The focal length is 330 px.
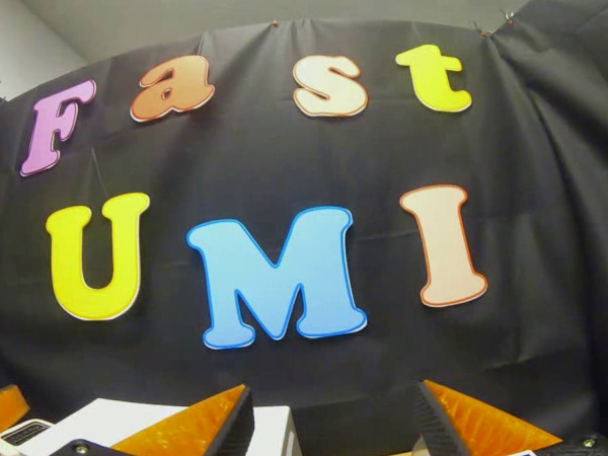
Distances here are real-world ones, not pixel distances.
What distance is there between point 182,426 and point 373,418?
0.655 meters

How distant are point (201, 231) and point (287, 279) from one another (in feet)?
0.715

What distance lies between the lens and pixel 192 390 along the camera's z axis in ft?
1.978

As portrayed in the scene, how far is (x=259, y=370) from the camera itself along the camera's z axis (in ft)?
2.018

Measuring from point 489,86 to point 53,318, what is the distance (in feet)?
4.528

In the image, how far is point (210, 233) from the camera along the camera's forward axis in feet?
2.199

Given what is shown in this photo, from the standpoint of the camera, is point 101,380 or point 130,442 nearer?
point 130,442

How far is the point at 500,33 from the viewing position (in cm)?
73.8

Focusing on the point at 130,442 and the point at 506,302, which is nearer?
the point at 130,442

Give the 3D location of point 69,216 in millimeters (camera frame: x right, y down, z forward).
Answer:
(-583, -47, 649)

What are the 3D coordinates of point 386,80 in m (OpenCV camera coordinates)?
(0.207, -0.443, 0.750)

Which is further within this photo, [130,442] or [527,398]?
[527,398]

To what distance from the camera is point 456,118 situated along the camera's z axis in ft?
2.381

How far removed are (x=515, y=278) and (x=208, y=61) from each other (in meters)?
1.003

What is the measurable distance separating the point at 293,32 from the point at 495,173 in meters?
0.713

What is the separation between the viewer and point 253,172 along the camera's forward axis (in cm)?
69.5

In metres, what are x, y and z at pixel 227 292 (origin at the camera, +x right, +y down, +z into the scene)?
(-0.161, 0.149, 0.648)

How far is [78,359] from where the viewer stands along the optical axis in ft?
1.953

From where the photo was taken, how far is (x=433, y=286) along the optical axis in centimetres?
64.2

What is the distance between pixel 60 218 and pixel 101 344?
36.5cm

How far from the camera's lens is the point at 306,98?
73.4 cm
